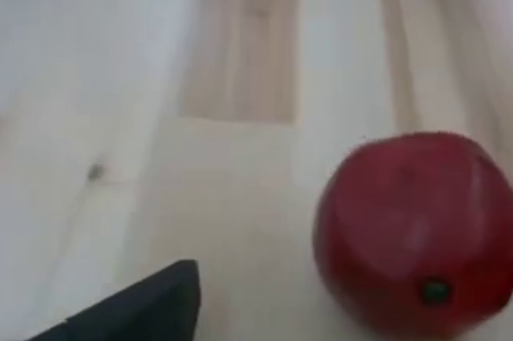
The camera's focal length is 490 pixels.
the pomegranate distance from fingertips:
0.8 in
